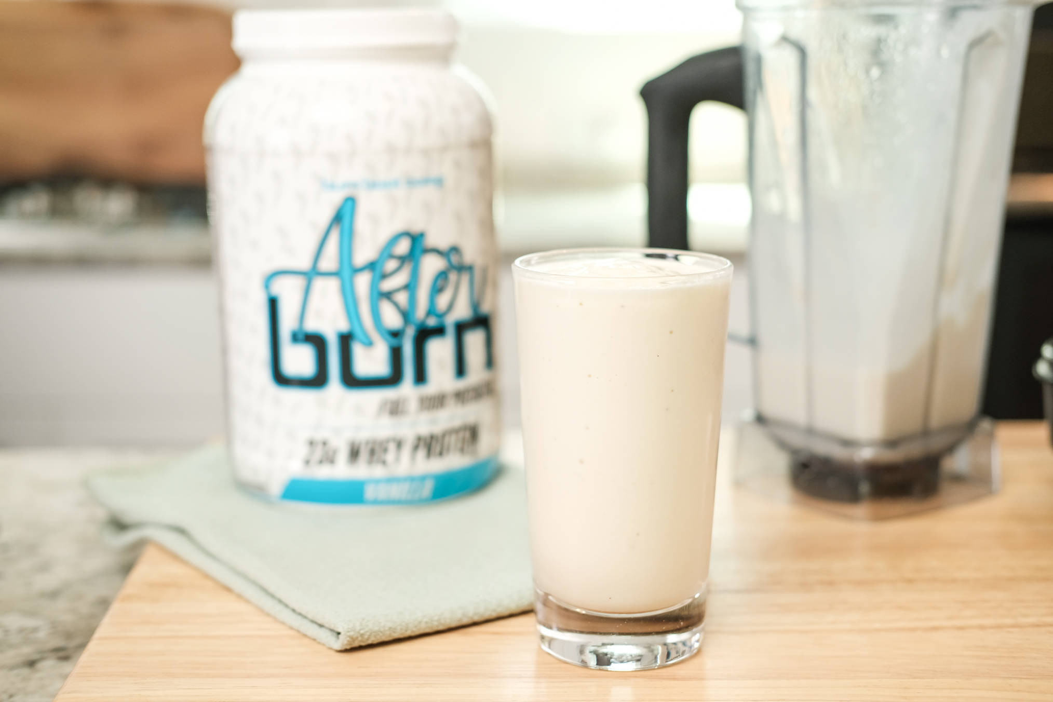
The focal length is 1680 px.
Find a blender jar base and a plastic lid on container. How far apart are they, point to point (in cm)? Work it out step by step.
Blender jar base: pixel (868, 475), depth ≈ 83.0 cm
Plastic lid on container: pixel (341, 30), depth ≈ 81.4 cm
Gap across the image ≈ 33.7 cm
Depth gap = 83.0 - 81.4 = 1.6 cm
Straight-line distance = sqrt(gap across the image^2 + depth gap^2) = sqrt(33.7^2 + 1.6^2) = 33.7 cm
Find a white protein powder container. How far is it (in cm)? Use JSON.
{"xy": [356, 258], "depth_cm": 81.5}
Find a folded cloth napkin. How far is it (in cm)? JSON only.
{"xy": [335, 550], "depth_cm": 78.4}
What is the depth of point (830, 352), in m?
0.833
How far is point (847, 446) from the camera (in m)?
0.837
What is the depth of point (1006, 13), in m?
0.803
